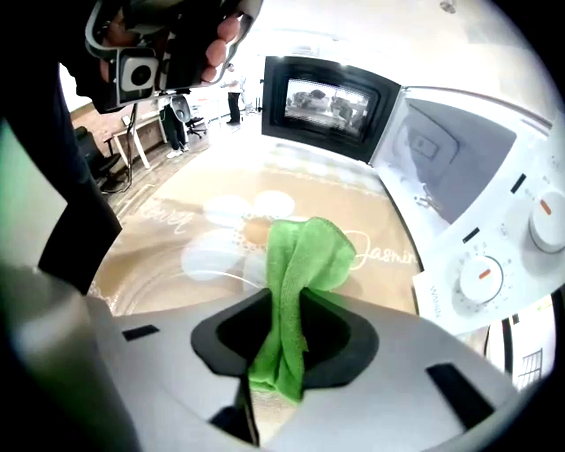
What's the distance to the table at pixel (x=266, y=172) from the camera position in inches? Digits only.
10.1

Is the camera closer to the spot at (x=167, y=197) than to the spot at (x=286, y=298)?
No

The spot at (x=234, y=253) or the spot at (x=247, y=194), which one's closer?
spot at (x=234, y=253)

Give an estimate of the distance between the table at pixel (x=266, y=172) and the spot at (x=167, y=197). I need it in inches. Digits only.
7.4

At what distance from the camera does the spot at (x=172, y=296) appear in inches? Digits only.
3.9

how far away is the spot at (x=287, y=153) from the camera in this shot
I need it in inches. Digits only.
13.1

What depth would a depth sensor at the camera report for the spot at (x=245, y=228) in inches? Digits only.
6.5

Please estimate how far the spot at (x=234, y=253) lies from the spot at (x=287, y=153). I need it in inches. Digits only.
11.9

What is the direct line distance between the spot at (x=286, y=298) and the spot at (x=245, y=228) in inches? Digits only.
3.9

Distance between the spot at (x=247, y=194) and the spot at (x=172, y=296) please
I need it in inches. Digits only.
6.6

